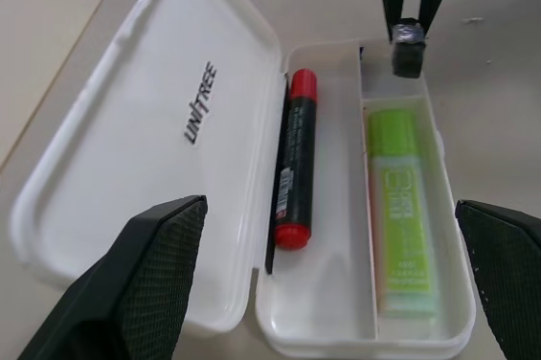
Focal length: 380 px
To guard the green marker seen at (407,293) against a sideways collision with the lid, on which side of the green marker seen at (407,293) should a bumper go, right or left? left
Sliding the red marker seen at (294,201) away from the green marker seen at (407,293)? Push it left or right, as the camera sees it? left
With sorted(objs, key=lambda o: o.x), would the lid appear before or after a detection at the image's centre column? before
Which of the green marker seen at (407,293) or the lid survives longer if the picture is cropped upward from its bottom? the lid
